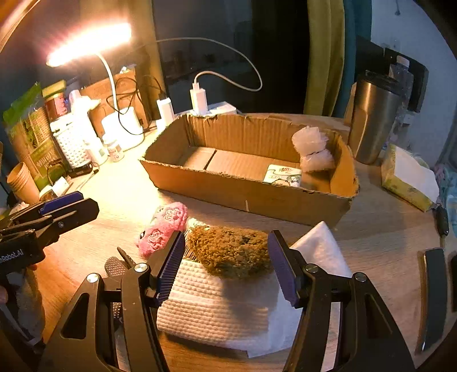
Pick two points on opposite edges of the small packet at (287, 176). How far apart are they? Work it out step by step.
True size ≈ 4.6 cm
Edge pixels: (265, 173), (301, 178)
Size in pixels = √((301 − 265)² + (178 − 173)²) = 36 px
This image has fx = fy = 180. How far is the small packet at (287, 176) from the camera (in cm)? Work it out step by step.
Distance = focal length × true size ÷ size in pixels = 180 × 4.6 ÷ 36 = 23.0 cm
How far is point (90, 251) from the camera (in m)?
0.186
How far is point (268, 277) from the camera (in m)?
0.121
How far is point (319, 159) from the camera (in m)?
0.214
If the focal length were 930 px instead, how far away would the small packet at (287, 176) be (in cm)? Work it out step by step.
Distance = focal length × true size ÷ size in pixels = 930 × 4.6 ÷ 36 = 118.8 cm
